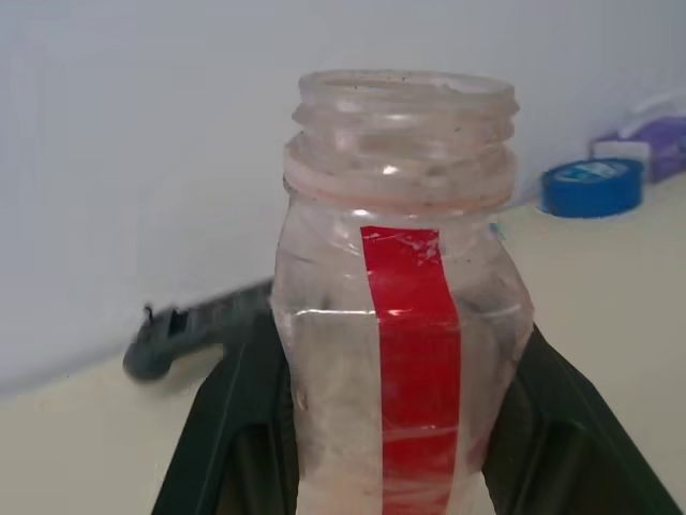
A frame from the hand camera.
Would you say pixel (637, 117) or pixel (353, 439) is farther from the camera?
pixel (637, 117)
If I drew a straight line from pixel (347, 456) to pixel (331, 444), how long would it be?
around 0.003 m
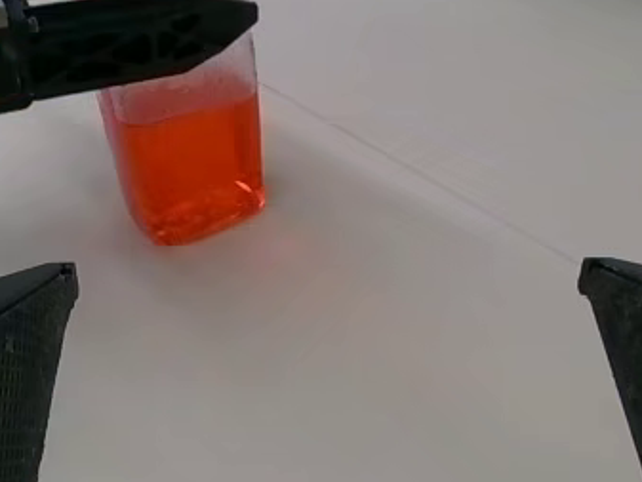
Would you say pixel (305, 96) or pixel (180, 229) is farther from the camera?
pixel (305, 96)
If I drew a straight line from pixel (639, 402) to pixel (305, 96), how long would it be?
around 0.311 m
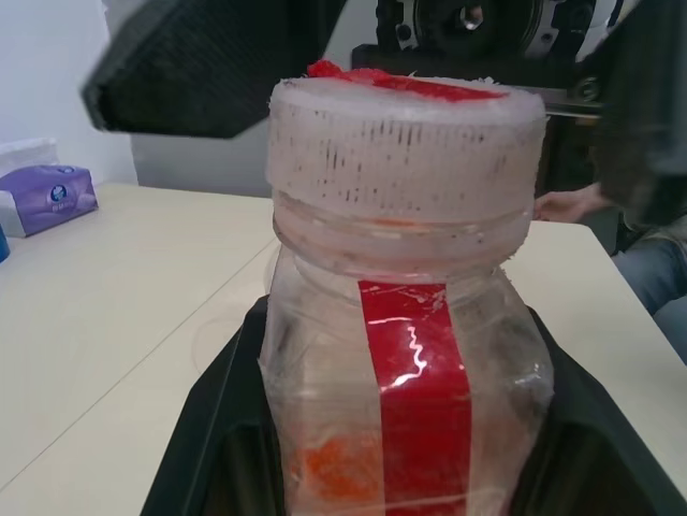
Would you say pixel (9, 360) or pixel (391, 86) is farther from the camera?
pixel (9, 360)
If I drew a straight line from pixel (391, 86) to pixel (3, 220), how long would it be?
around 0.626 m
